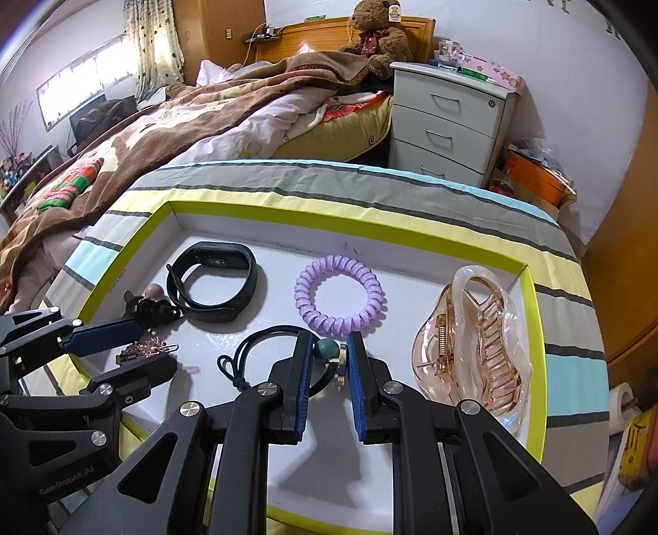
Query: How far away does pixel 505,146 sit from the point where this was shot? A rough figure will do.
Result: 76 centimeters
Query: how far is pixel 485,181 from pixel 300,456 in real life
A rough figure will do.
Result: 94 centimeters
Query: Depth reading at pixel 518,137? A rough figure will do.
Result: 75 centimeters
